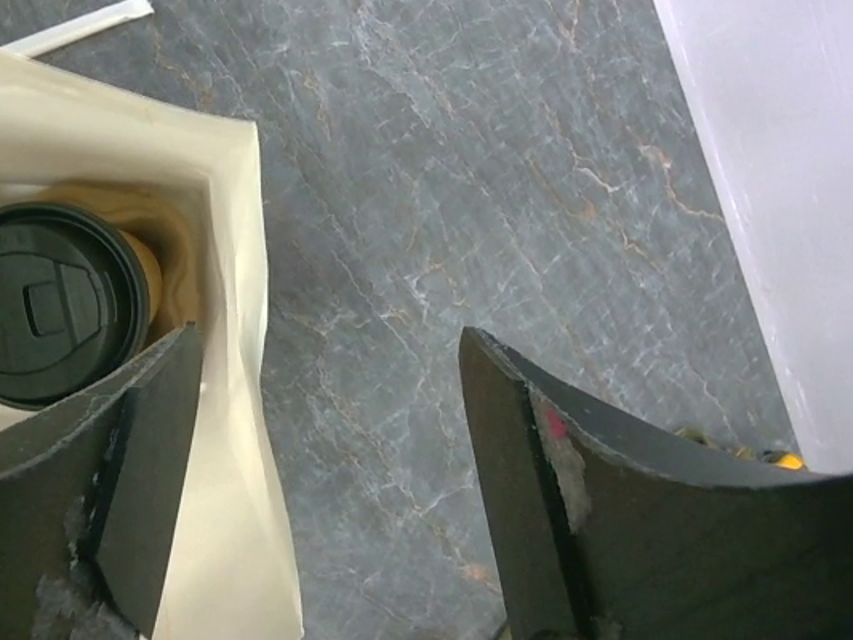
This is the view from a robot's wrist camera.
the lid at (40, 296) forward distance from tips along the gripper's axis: 7 centimetres
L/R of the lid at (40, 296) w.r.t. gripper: Left
